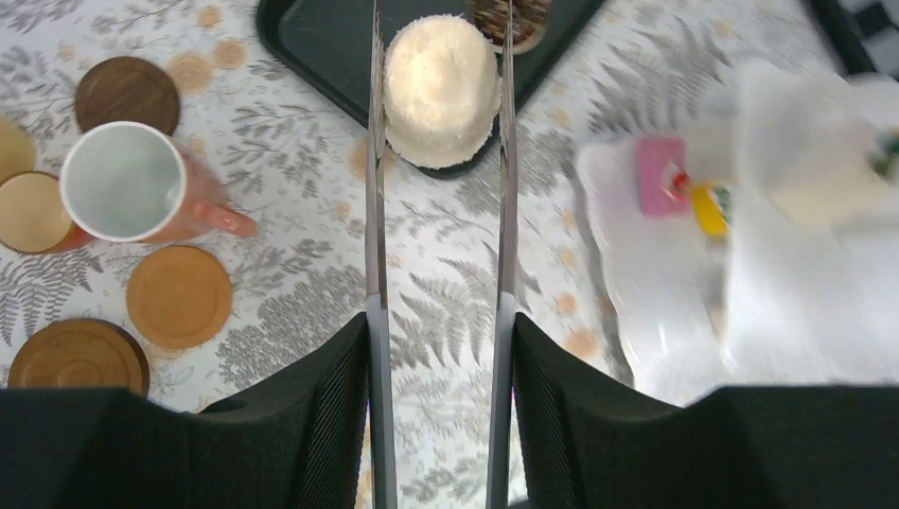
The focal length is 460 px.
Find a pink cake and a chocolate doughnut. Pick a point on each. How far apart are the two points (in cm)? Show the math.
Pink cake: pixel (659, 148), depth ≈ 39.1 cm
Chocolate doughnut: pixel (523, 29), depth ≈ 40.4 cm
Gap across the image ≈ 16.0 cm
Depth gap = 40.4 − 39.1 = 1.3 cm
Distance = √(gap across the image² + depth gap²) = √(16.0² + 1.3²) = 16.1 cm
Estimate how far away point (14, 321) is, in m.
0.39
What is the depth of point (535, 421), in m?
0.10
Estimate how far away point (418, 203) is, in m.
0.42
